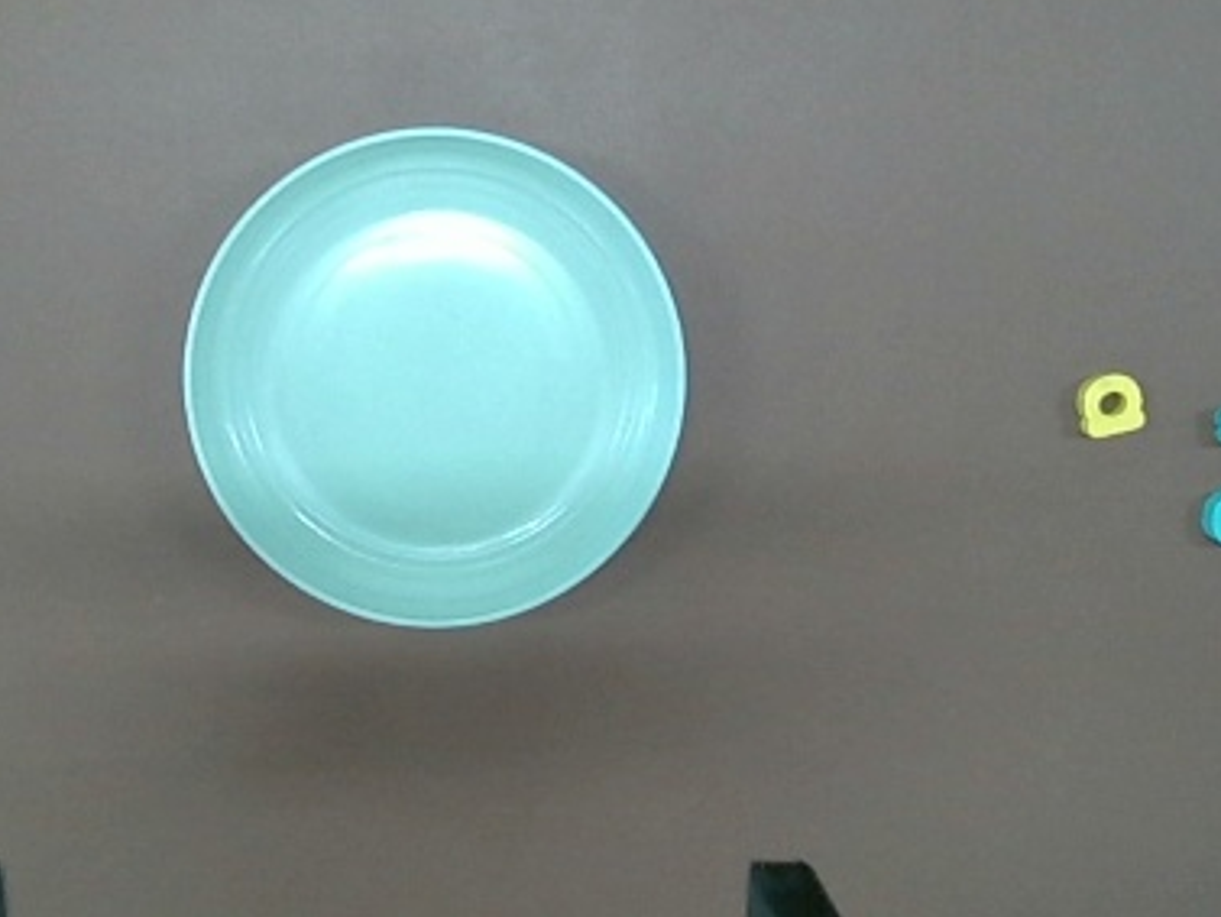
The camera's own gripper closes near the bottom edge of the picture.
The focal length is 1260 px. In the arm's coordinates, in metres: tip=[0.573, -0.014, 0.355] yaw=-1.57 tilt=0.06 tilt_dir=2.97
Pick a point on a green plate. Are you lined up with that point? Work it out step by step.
Green plate: pixel (438, 367)
Where the gripper would land: (444, 437)
Error right in the picture: about -0.002 m
Error up in the picture: about 0.029 m
Picture right, in the arm's axes = (cos(yaw), sin(yaw)) = (cos(-1.57), sin(-1.57)) = (0.001, -1.000)
Picture up, in the arm's axes = (-sin(yaw), cos(yaw)) = (1.000, 0.001)
Move = error right * picture right + error up * picture up = -0.002 * (0.001, -1.000) + 0.029 * (1.000, 0.001) = (0.029, 0.002) m
Goal = tip + move = (0.573, -0.014) + (0.029, 0.002) = (0.602, -0.012) m
Length of the move = sqrt(0.029^2 + 0.002^2) = 0.029 m
Lined up (within 0.02 m)? 0.029 >= 0.02, so no
